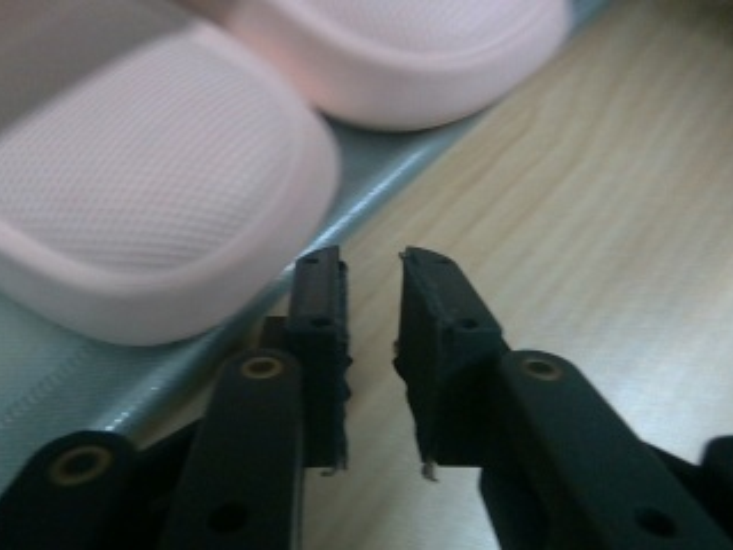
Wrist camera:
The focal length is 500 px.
> Between pixel (35,326) and pixel (140,406), how far is it in cm?
4
> Tell me the distance from the camera to pixel (35,326). In cm, please.
12
> What depth does the camera see pixel (397,294) at in cm?
14
> Which is closest to the camera between pixel (147,415) and pixel (76,459)?
pixel (76,459)
> I want to know how far pixel (431,200) is from the camera. In cm, please.
15
